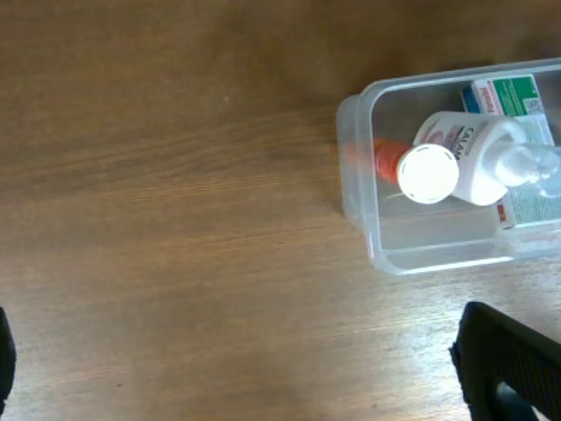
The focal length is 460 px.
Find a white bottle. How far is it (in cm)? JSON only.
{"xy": [503, 163], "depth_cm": 28.1}
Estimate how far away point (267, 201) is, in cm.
40.1
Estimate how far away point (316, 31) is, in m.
0.38
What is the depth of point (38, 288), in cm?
39.7
